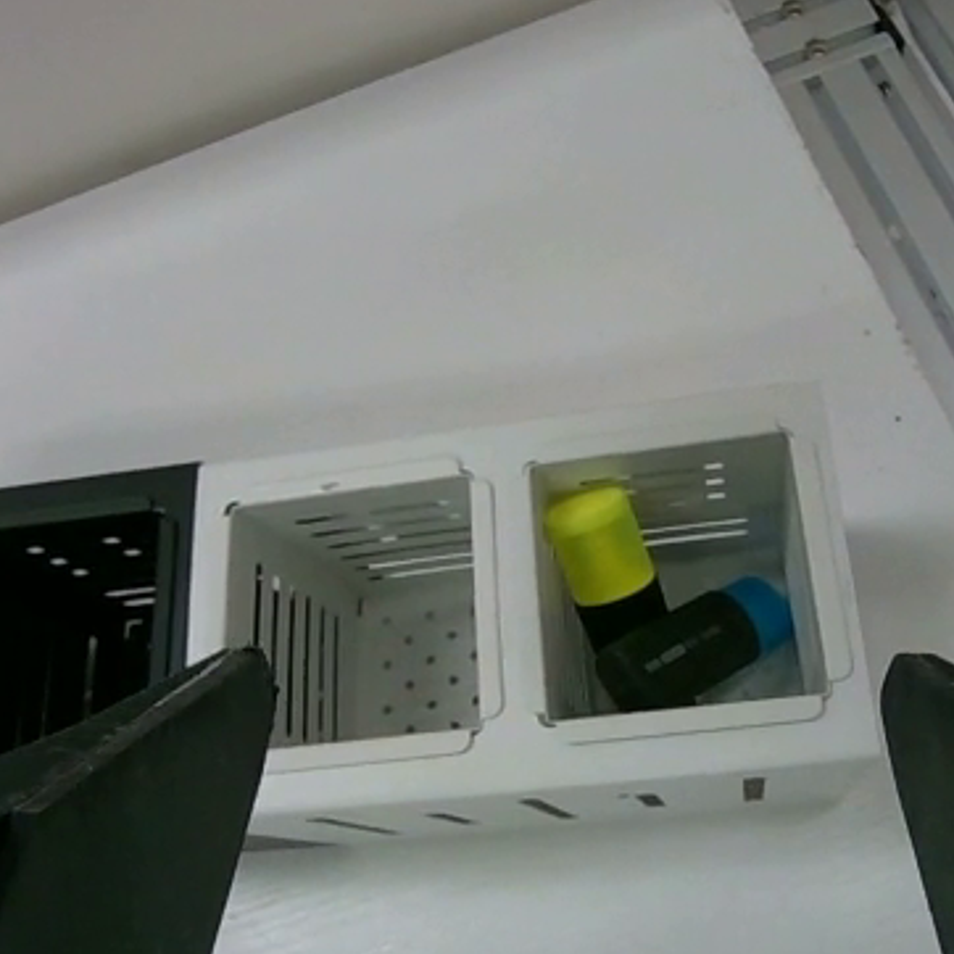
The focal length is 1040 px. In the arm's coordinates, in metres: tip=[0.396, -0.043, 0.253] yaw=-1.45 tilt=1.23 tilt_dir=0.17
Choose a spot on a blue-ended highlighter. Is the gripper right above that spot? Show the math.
Blue-ended highlighter: at (718, 644)
Spot straight below the gripper: (653, 788)
Offset right in the picture ≈ 0.017 m
Offset up in the picture ≈ 0.048 m
Picture right, in the arm's axes = (cos(yaw), sin(yaw)) = (cos(-1.45), sin(-1.45)) = (0.121, -0.993)
Picture up, in the arm's axes = (-sin(yaw), cos(yaw)) = (0.993, 0.121)
Move = offset right · picture right + offset up · picture up = 0.017 · (0.121, -0.993) + 0.048 · (0.993, 0.121) = (0.050, -0.011) m
Target = tip + move = (0.396, -0.043) + (0.050, -0.011) = (0.446, -0.054) m
Distance to move = √(0.050² + (-0.011)²) = 0.051 m
Lined up (within 0.02 m)? 0.051 ≥ 0.02, so no
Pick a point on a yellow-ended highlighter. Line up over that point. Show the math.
Yellow-ended highlighter: at (596, 544)
Spot straight below the gripper: (653, 788)
Offset right in the picture ≈ -0.016 m
Offset up in the picture ≈ 0.073 m
Picture right, in the arm's axes = (cos(yaw), sin(yaw)) = (cos(-1.45), sin(-1.45)) = (0.121, -0.993)
Picture up, in the arm's axes = (-sin(yaw), cos(yaw)) = (0.993, 0.121)
Move = offset right · picture right + offset up · picture up = -0.016 · (0.121, -0.993) + 0.073 · (0.993, 0.121) = (0.071, 0.025) m
Target = tip + move = (0.396, -0.043) + (0.071, 0.025) = (0.467, -0.018) m
Distance to move = √(0.071² + 0.025²) = 0.075 m
Already lined up (within 0.02 m)? 0.075 ≥ 0.02, so no
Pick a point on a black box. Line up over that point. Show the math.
Black box: at (3, 612)
Spot straight below the gripper: (653, 788)
Offset right in the picture ≈ -0.218 m
Offset up in the picture ≈ 0.064 m
Picture right, in the arm's axes = (cos(yaw), sin(yaw)) = (cos(-1.45), sin(-1.45)) = (0.121, -0.993)
Picture up, in the arm's axes = (-sin(yaw), cos(yaw)) = (0.993, 0.121)
Move = offset right · picture right + offset up · picture up = -0.218 · (0.121, -0.993) + 0.064 · (0.993, 0.121) = (0.037, 0.224) m
Target = tip + move = (0.396, -0.043) + (0.037, 0.224) = (0.433, 0.181) m
Distance to move = √(0.037² + 0.224²) = 0.227 m
Already lined up (within 0.02 m)? 0.227 ≥ 0.02, so no
